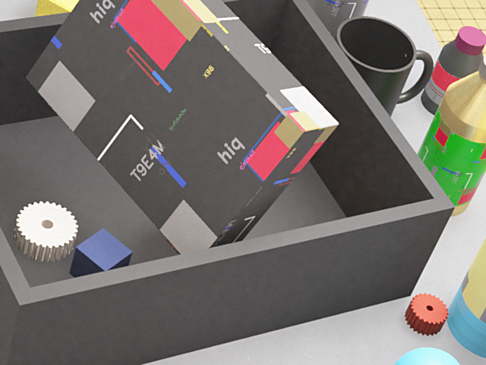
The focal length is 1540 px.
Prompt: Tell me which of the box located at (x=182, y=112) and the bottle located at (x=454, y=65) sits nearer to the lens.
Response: The box.

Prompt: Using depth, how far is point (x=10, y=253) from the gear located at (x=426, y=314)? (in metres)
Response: 0.40 metres.

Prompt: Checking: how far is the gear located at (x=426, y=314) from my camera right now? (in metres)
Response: 1.37 metres.

